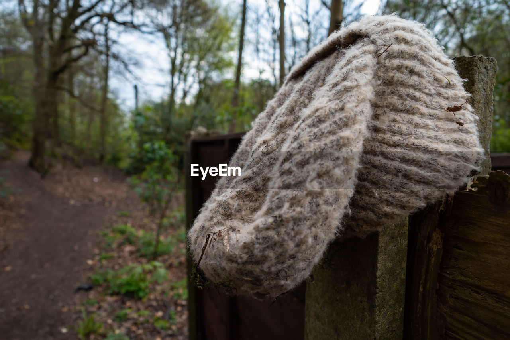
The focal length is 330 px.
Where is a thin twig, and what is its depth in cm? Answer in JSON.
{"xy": [203, 249], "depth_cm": 27.7}
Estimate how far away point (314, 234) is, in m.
0.240
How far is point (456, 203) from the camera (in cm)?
29.3
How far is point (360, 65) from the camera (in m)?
0.263
